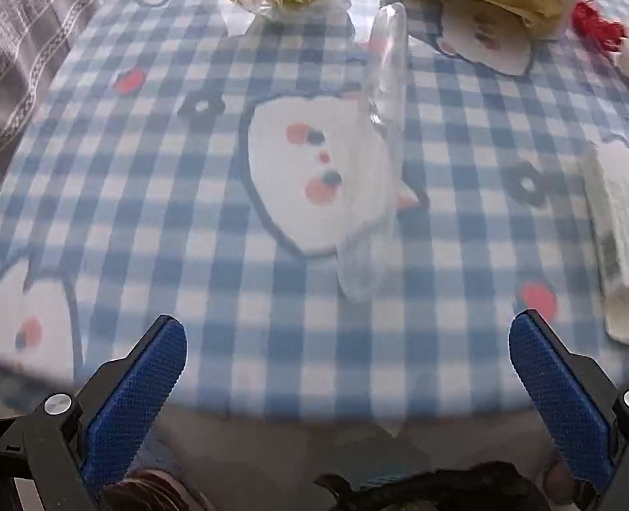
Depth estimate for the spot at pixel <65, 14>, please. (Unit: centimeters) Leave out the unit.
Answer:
74.6
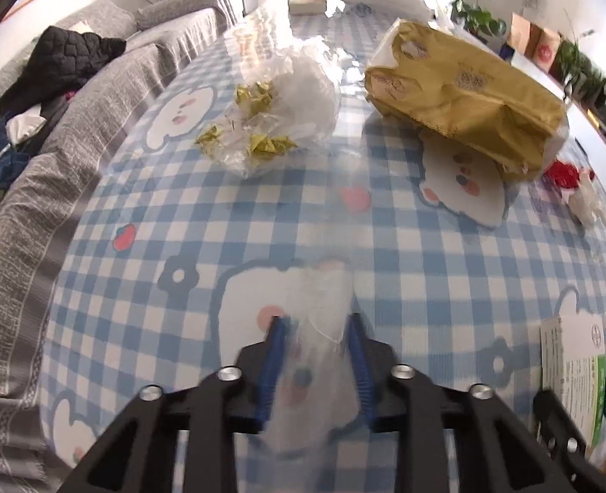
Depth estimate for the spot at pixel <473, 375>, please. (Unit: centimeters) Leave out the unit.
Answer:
10.7
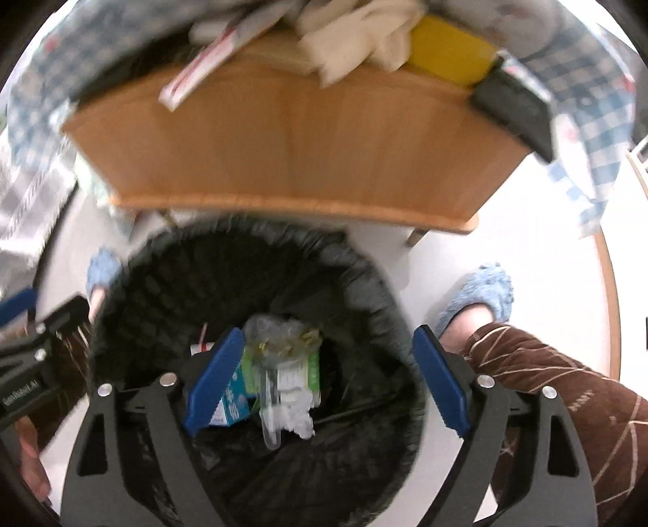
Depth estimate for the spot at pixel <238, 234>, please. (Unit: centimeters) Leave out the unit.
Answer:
17.9
